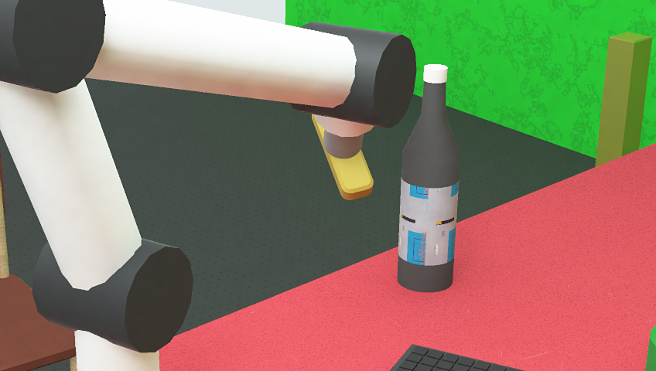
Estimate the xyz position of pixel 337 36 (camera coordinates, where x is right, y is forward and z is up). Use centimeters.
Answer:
(1.1, 124.7, 16.4)

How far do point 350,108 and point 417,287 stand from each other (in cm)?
35.6

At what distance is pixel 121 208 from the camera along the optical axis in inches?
41.20

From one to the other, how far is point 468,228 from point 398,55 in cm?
52.7

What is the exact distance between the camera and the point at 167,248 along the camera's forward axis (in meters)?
1.09

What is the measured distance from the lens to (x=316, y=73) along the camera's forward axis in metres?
1.19

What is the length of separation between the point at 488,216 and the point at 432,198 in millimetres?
325

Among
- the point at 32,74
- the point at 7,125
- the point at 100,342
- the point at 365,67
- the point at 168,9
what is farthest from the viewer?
the point at 365,67

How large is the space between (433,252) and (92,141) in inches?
24.75

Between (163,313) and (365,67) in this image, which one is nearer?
(163,313)

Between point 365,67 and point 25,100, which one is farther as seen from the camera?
point 365,67

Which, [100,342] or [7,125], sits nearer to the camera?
[7,125]

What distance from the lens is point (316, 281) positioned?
1546mm

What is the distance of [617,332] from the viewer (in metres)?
1.42

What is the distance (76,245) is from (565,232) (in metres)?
0.91

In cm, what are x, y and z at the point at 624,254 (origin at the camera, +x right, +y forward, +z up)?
(43.0, 164.7, -10.0)

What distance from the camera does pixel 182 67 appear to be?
1.04 meters

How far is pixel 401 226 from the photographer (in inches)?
59.67

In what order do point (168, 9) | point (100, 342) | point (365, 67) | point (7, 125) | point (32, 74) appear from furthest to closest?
point (365, 67) → point (100, 342) → point (168, 9) → point (7, 125) → point (32, 74)

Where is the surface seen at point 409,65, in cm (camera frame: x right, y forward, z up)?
(9.3, 129.7, 13.7)

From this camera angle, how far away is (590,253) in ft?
5.41

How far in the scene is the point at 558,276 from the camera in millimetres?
1574

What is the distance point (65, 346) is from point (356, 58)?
131.4 centimetres
